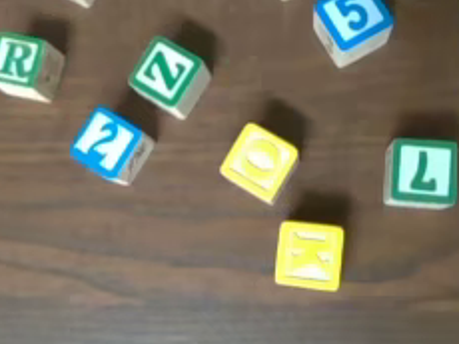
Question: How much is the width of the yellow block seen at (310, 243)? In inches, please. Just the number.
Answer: 1.1

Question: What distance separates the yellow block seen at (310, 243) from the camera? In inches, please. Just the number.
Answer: 12.2

